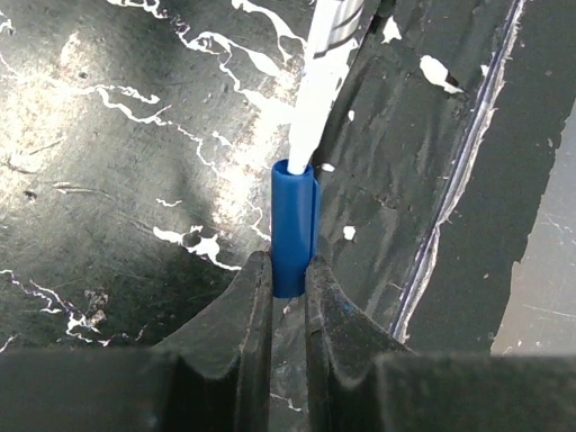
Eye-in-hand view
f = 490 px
1. Kindly provide the distance between the pen at x=336, y=20 and the surface at x=398, y=99. I need it in meters. A rough figure will do.
They're about 0.13 meters apart.
2. Kindly provide the distance between the surface at x=434, y=285 and the surface at x=137, y=64. I need it in meters. A rough figure will do.
They're about 0.16 meters apart.
3. Kindly provide the distance between the surface at x=50, y=54 and the surface at x=513, y=228. I need it in meters. A rough figure will do.
They're about 0.22 meters apart.
4. Kindly provide the distance between the surface at x=289, y=424 and the surface at x=550, y=253. I need it in meters. A rough figure will do.
They're about 0.16 meters apart.
5. Of the two, the pen at x=336, y=20 and the surface at x=398, y=99, which is closest to the camera?
Going with the pen at x=336, y=20.
